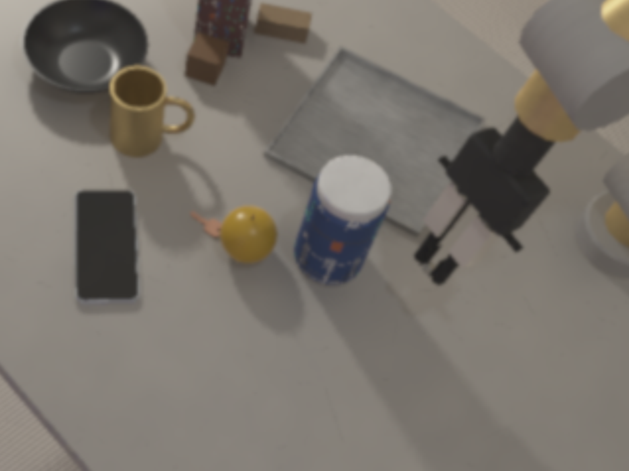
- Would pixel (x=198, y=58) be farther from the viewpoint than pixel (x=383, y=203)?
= Yes
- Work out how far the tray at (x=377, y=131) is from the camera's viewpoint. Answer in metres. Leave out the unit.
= 1.30
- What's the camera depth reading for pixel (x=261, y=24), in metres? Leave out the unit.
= 1.34
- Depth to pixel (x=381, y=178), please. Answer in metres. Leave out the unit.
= 1.08
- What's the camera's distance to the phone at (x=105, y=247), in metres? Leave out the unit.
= 1.13
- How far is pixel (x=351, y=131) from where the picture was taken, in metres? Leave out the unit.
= 1.29
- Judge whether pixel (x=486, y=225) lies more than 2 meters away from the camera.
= No
